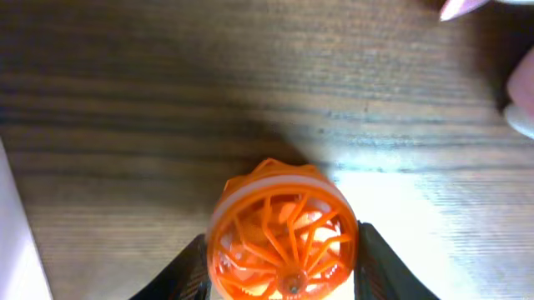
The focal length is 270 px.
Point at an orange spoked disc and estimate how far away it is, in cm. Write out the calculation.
Location: (282, 234)
Edge pixels: (208, 230), (356, 228)
Span in pixels = sqrt((356 - 208)^2 + (230 - 228)^2) = 148 px
Actual span ≈ 4.8 cm
Depth = focal length * actual span / span in pixels = 270 * 4.8 / 148 = 8.8 cm
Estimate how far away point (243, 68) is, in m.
0.097
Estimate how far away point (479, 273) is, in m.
0.131
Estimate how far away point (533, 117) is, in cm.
9.5
